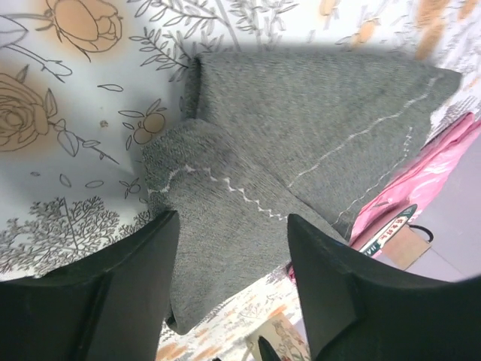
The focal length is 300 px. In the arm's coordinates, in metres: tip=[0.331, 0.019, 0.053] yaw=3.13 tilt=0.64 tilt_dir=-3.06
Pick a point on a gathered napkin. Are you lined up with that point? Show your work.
Gathered napkin: pixel (304, 134)
Spot straight below the gripper: (208, 192)
Offset right in the image: about 0.071 m
Offset up in the image: about 0.008 m
Image right, in the arm's axes = (cos(yaw), sin(yaw)) = (cos(3.13), sin(3.13)) = (-1.000, 0.012)
Image up, in the arm's axes = (-sin(yaw), cos(yaw)) = (-0.012, -1.000)
Move = offset right * image right + offset up * image up = 0.071 * (-1.000, 0.012) + 0.008 * (-0.012, -1.000) = (-0.071, -0.007) m
Goal = tip + move = (0.331, 0.019) + (-0.071, -0.007) = (0.260, 0.012) m
Length of the move = sqrt((-0.071)^2 + (-0.007)^2) = 0.071 m
Lined up (within 0.02 m)? 0.071 >= 0.02, so no
